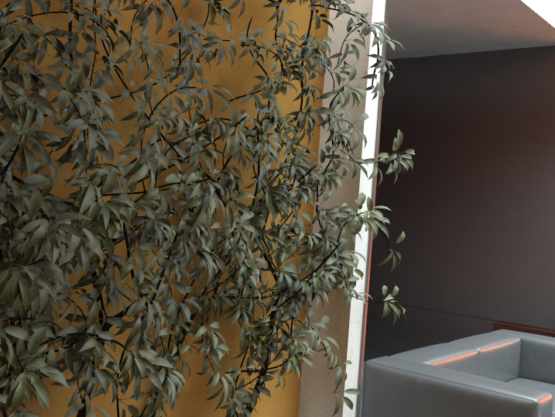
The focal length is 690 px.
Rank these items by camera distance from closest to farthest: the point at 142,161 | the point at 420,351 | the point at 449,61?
the point at 142,161, the point at 420,351, the point at 449,61

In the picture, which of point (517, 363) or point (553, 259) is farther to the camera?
point (553, 259)

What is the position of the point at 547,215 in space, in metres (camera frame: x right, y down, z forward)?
(2.27, 0.06, 5.79)

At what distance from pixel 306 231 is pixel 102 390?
1.48 metres

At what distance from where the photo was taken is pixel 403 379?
11.6 feet

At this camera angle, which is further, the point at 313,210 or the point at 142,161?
the point at 313,210

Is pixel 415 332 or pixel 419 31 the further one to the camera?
pixel 415 332

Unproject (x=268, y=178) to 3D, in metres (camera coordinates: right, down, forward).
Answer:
(-0.04, -0.13, 3.09)

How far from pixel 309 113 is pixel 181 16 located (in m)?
0.72

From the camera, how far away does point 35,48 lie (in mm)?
1833

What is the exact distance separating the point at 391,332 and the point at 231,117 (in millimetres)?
4530

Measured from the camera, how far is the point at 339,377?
9.59ft

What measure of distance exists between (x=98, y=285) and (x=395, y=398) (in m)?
1.97

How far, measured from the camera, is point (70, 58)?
2.03 meters

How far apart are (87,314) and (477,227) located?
14.8 feet

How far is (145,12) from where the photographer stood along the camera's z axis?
6.77 ft

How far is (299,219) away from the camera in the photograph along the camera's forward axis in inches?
114

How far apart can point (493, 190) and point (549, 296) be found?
101 cm

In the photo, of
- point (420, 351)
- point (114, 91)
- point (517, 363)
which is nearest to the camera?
point (114, 91)

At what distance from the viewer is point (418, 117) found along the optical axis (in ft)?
21.6

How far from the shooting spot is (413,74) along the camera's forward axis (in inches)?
261

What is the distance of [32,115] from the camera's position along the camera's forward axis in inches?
67.7

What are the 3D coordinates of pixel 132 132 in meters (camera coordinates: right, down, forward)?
(-0.52, -0.27, 2.48)
